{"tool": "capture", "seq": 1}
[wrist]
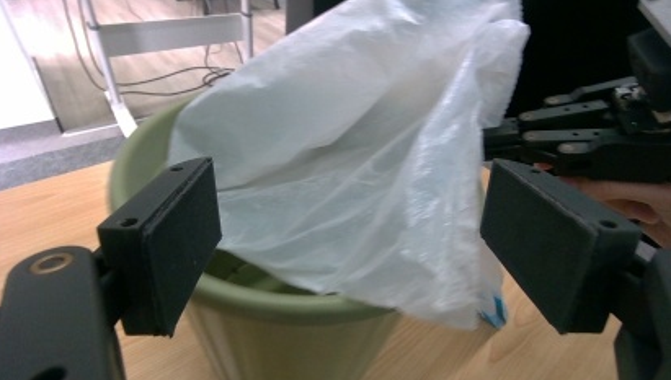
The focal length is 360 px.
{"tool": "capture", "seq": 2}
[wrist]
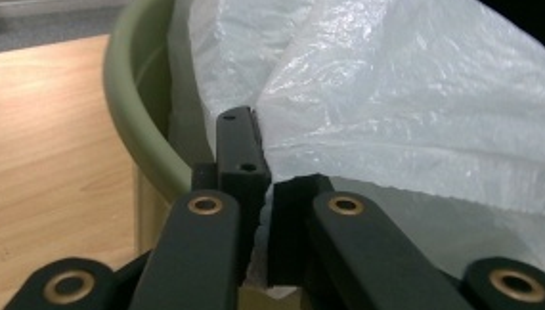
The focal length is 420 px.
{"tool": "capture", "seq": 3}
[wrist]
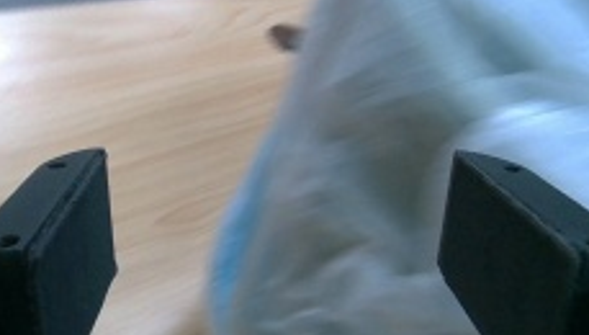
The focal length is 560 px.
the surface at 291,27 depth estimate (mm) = 533
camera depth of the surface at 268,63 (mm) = 475
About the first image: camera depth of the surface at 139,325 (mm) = 74
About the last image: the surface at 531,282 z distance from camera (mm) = 85
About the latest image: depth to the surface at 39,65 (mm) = 369
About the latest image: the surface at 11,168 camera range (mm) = 303
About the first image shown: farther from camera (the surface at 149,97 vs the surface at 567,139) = surface at 149,97
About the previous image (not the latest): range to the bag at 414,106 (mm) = 130
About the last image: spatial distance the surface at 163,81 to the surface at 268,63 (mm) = 103
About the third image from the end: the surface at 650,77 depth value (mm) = 186
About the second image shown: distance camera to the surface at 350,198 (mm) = 83
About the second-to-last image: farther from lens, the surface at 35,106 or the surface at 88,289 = surface at 35,106
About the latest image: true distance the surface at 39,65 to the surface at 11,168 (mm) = 96
